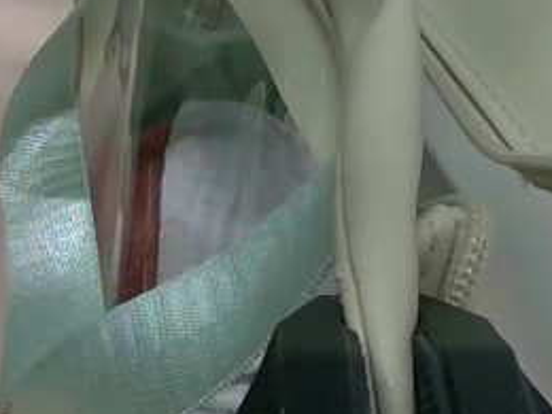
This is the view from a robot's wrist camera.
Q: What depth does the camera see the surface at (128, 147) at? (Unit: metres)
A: 0.190 metres
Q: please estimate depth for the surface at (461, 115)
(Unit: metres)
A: 0.119 metres
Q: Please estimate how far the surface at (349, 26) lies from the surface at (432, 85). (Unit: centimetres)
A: 1.5 centimetres
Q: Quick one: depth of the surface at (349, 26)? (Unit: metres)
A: 0.116 metres
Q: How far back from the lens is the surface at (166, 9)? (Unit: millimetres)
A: 188 millimetres
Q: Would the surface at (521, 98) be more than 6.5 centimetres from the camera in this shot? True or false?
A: True
